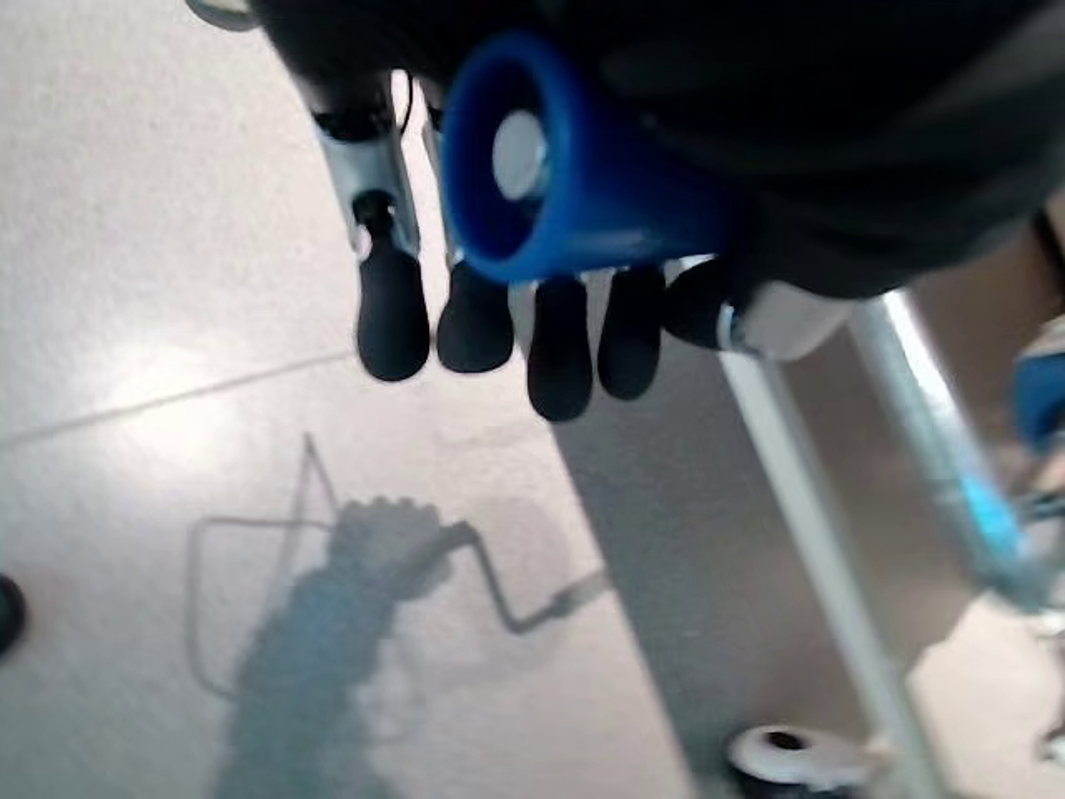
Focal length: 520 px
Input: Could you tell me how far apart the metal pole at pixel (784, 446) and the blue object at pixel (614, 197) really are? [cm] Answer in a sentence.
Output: As the crow flies, the metal pole at pixel (784, 446) to the blue object at pixel (614, 197) is 41.9 cm.
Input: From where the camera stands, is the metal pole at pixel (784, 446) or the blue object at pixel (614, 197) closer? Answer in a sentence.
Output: Looking at the metal pole at pixel (784, 446) and the blue object at pixel (614, 197), the camera sits closer to the blue object.
